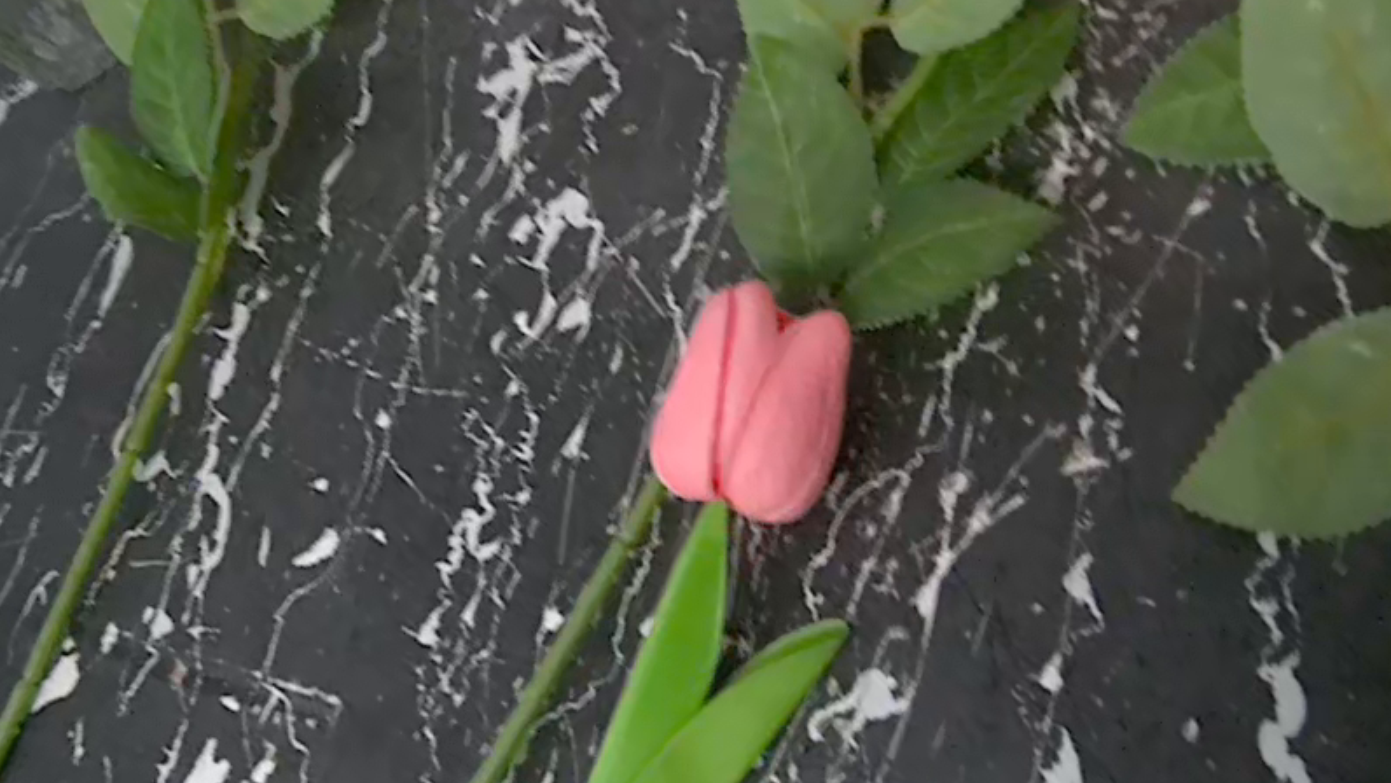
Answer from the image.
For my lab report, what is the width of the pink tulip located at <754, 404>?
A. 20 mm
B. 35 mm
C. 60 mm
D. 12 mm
B.
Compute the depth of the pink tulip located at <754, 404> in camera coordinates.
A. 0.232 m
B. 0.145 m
A.
